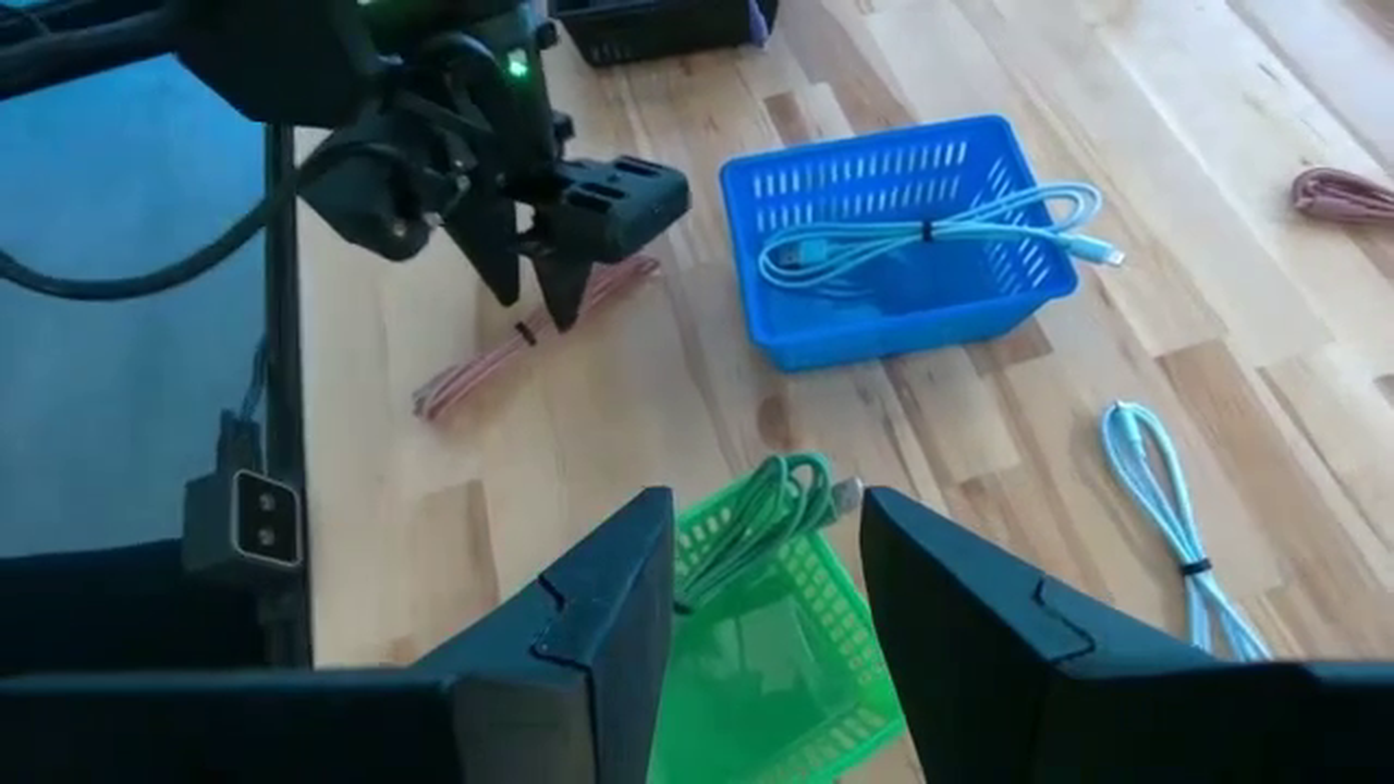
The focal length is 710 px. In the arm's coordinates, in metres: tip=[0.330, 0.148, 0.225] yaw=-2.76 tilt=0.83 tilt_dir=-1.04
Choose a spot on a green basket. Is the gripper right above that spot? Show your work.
Green basket: at (780, 708)
Spot straight below the gripper: (818, 663)
Gap right in the image ≈ -0.017 m
Gap up in the image ≈ -0.019 m
Image right, in the arm's axes = (cos(yaw), sin(yaw)) = (cos(-2.76), sin(-2.76)) = (-0.928, -0.372)
Image up, in the arm's axes = (-sin(yaw), cos(yaw)) = (0.372, -0.928)
Move = gap right × image right + gap up × image up = -0.017 × (-0.928, -0.372) + (-0.019) × (0.372, -0.928) = (0.009, 0.024) m
New position = tip + move = (0.330, 0.148) + (0.009, 0.024) = (0.339, 0.172) m
Distance to move = √(0.009² + 0.024²) = 0.026 m
Lined up (within 0.02 m)? 0.026 ≥ 0.02, so no
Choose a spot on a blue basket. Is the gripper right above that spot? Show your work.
Blue basket: at (950, 312)
Spot straight below the gripper: (818, 663)
Gap right in the image ≈ 0.071 m
Gap up in the image ≈ 0.147 m
Image right, in the arm's axes = (cos(yaw), sin(yaw)) = (cos(-2.76), sin(-2.76)) = (-0.928, -0.372)
Image up, in the arm's axes = (-sin(yaw), cos(yaw)) = (0.372, -0.928)
Move = gap right × image right + gap up × image up = 0.071 × (-0.928, -0.372) + 0.147 × (0.372, -0.928) = (-0.011, -0.163) m
New position = tip + move = (0.330, 0.148) + (-0.011, -0.163) = (0.319, -0.015) m
Distance to move = √((-0.011)² + (-0.163)²) = 0.163 m
Lined up (within 0.02 m)? 0.163 ≥ 0.02, so no
